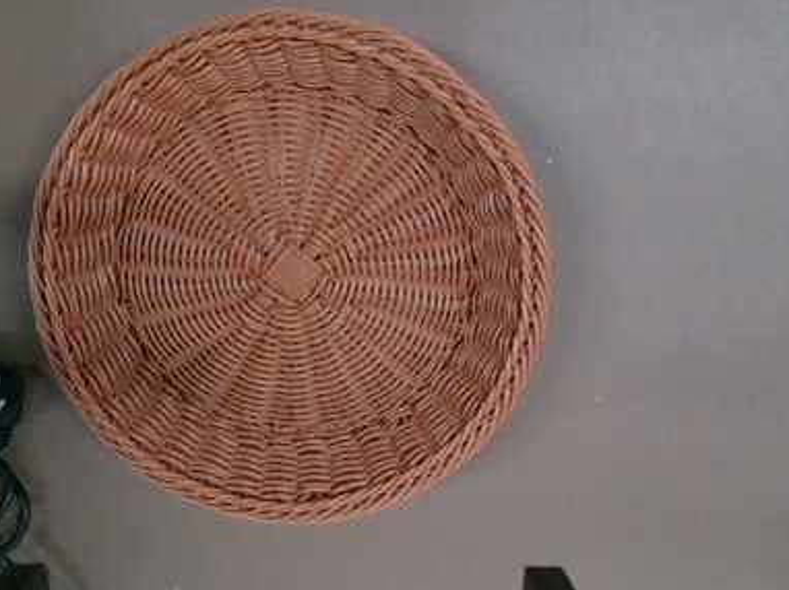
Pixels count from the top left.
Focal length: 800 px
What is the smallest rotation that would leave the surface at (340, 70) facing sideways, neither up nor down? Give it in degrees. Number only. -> 30
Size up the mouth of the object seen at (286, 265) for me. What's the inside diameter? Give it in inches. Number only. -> 11
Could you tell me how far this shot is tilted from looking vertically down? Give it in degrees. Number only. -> 13
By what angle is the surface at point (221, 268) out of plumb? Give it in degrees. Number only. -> 88
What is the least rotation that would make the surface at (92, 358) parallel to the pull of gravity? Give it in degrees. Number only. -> 33
